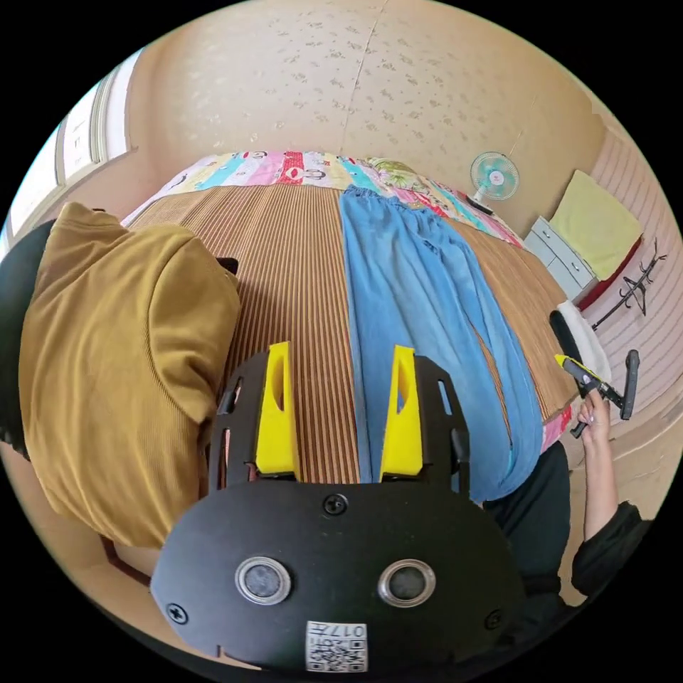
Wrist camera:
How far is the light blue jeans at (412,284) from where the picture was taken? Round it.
Maybe 39 cm.

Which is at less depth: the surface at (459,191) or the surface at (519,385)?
The surface at (519,385) is closer.

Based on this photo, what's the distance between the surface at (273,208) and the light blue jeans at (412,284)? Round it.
approx 45 cm

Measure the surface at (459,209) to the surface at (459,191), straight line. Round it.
Around 63 cm, point to point.

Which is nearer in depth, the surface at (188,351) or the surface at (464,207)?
Pretty sure it's the surface at (188,351).

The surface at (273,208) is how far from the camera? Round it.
47 cm, roughly.

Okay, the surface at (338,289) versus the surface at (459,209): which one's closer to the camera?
It looks like the surface at (338,289) is nearer.

